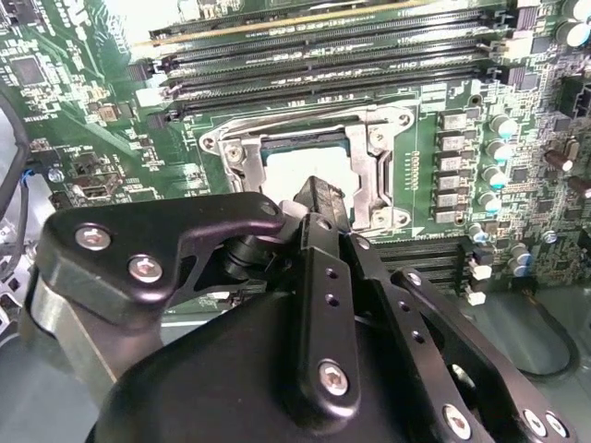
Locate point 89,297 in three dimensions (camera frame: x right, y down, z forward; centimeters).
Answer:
(-3.7, 1.4, 6.5)

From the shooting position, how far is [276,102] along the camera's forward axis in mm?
169

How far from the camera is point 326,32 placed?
15.2 centimetres

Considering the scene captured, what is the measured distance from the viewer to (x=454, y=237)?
0.21 m

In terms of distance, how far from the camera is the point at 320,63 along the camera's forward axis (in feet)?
0.52

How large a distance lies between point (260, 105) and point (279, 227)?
8.3 cm

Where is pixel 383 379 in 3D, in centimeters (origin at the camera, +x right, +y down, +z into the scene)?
(1.9, 3.4, 7.7)

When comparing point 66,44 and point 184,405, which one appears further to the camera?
point 66,44

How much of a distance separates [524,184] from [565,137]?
2.8cm

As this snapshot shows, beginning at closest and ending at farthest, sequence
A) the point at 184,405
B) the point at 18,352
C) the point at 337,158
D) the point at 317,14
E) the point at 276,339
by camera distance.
the point at 184,405 < the point at 276,339 < the point at 317,14 < the point at 337,158 < the point at 18,352

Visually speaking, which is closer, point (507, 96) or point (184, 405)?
point (184, 405)

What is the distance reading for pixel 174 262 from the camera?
0.246ft

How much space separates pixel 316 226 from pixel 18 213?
21.2 cm

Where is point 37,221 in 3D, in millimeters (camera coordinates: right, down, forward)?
(-164, 1, 231)

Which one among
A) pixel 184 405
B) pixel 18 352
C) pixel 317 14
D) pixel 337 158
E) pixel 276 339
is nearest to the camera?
pixel 184 405

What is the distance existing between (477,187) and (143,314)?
0.18 m

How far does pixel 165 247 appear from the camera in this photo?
7.7 cm

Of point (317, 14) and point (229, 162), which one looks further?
point (229, 162)

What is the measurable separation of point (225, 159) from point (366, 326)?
119 mm

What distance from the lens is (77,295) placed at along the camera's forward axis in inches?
2.59

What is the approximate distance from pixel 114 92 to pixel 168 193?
56 mm

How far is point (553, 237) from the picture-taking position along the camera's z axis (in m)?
0.20

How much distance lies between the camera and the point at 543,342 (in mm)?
198
